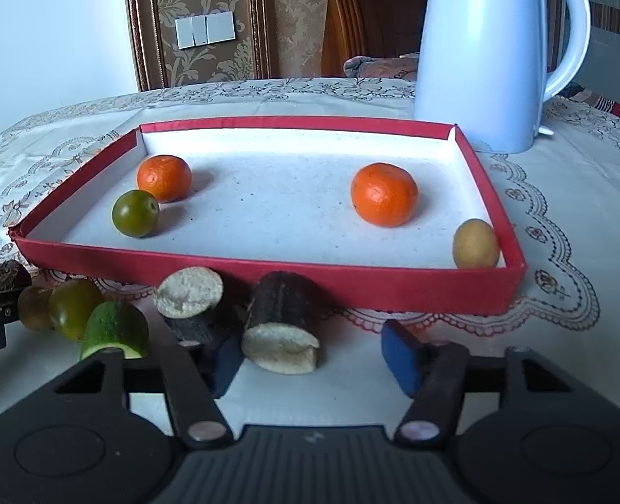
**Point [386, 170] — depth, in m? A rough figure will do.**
0.22m.

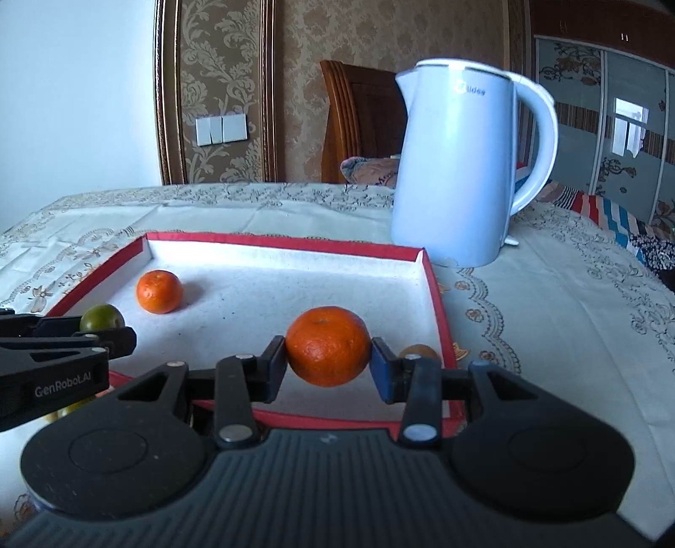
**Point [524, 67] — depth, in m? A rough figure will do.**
2.01m.

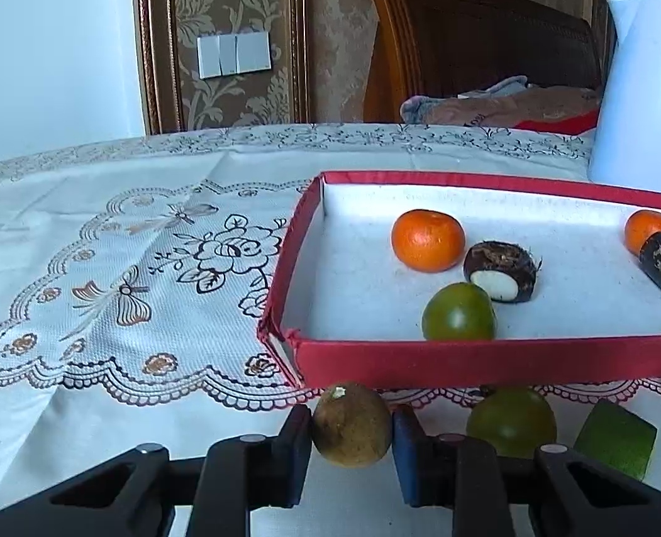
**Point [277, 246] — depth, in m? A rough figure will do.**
0.32m.

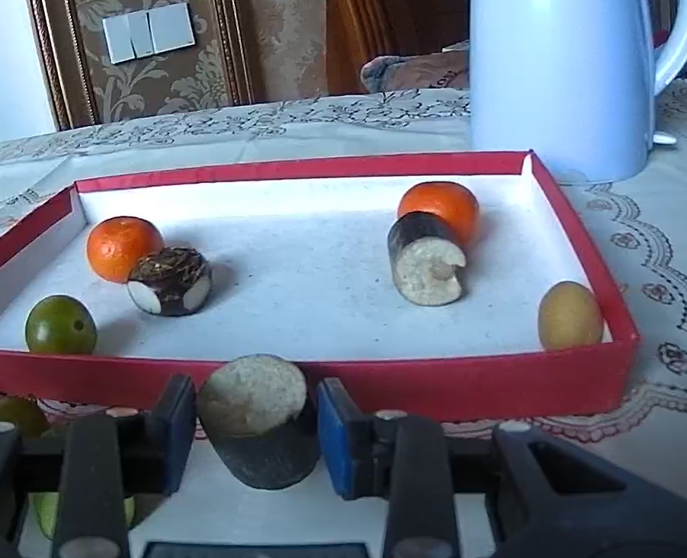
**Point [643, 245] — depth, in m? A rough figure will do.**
0.29m.

